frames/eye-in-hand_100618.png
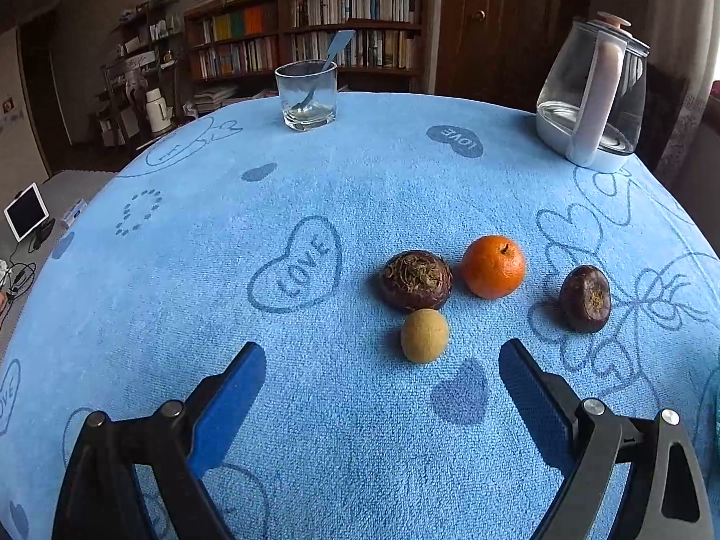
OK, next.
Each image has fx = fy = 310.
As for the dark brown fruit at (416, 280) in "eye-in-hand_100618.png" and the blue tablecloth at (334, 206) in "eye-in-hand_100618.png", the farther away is the blue tablecloth.
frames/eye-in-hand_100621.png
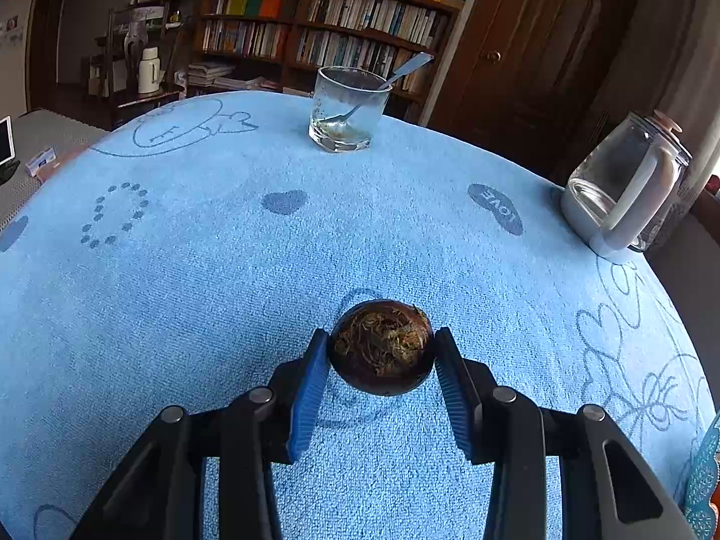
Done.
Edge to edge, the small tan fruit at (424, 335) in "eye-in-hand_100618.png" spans 2.4 centimetres.
